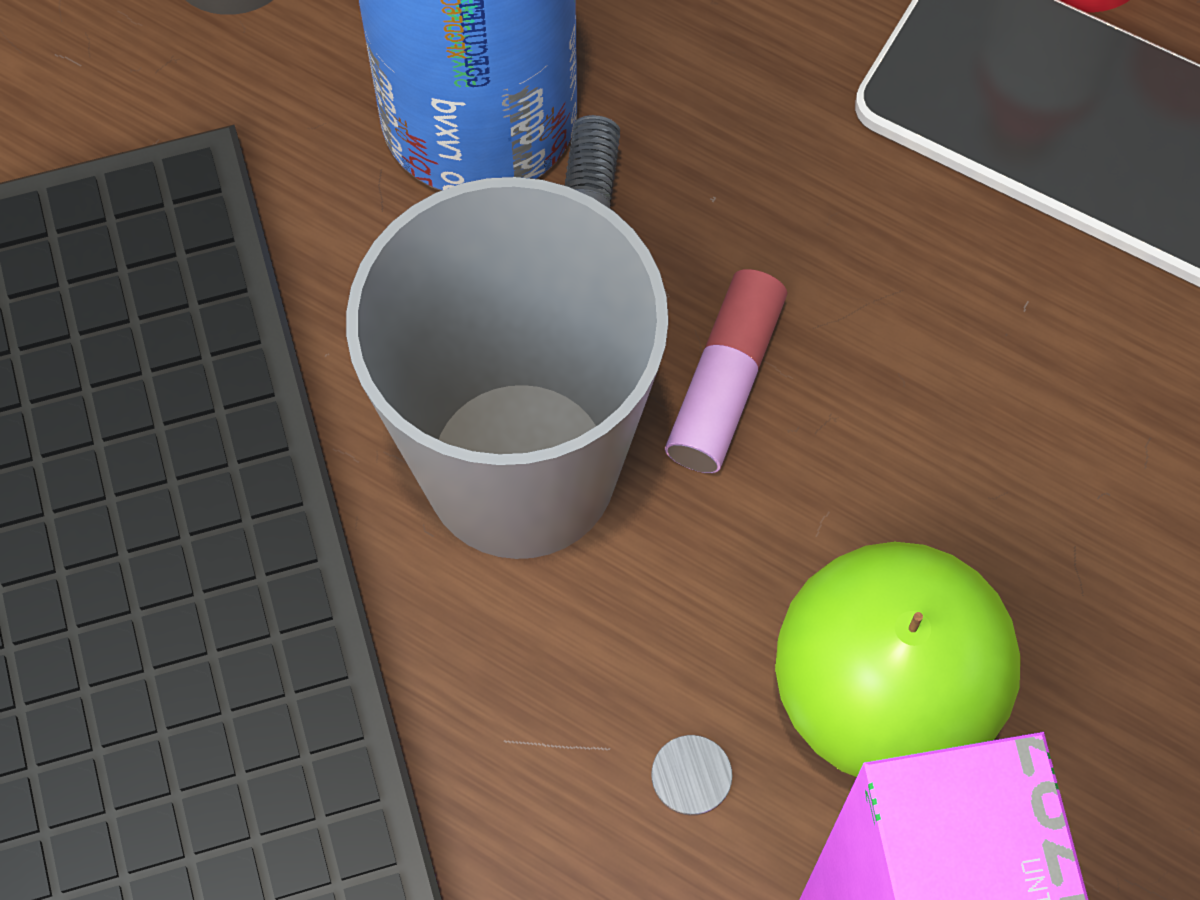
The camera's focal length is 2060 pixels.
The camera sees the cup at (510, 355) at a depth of 64 centimeters.
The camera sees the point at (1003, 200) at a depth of 68 centimeters.
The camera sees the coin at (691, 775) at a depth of 61 centimeters.
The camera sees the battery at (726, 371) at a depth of 64 centimeters.
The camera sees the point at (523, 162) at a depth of 67 centimeters.
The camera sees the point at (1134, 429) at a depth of 65 centimeters.
